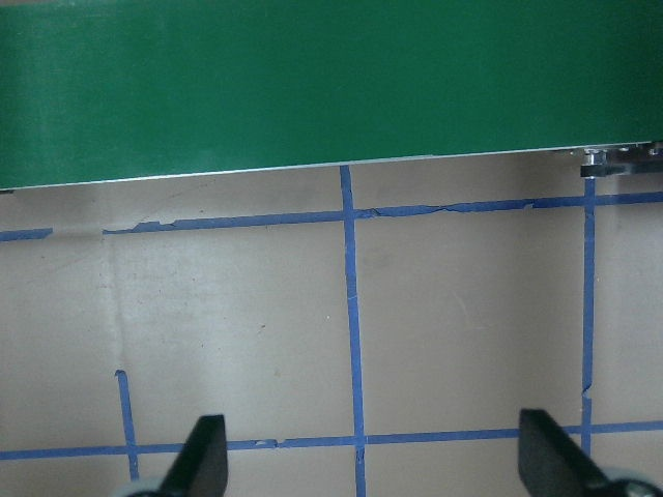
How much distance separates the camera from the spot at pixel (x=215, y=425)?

14.0 cm or so.

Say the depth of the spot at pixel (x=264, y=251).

49.0 cm.

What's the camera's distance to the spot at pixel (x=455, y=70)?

I'd estimate 39.1 cm.

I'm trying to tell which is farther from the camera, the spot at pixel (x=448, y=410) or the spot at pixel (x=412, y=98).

I think the spot at pixel (x=448, y=410).

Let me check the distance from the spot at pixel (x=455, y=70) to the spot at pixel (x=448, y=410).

About 33.7 cm.

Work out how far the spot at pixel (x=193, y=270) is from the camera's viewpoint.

The spot at pixel (x=193, y=270) sits about 49.4 cm away.

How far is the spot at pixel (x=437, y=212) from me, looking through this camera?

The spot at pixel (x=437, y=212) sits about 48.1 cm away.

